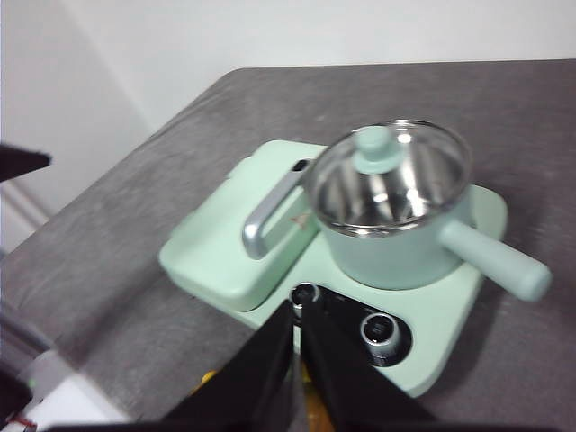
How long is the lid @ 394,173? No need to be exact. Use a full sentence. -> In the real world, the longest dimension of the lid @ 394,173 is about 15 centimetres.
What distance separates the lid @ 394,173 from the camera? No need to be exact. Use a full sentence. -> The camera depth at the lid @ 394,173 is 39 centimetres.
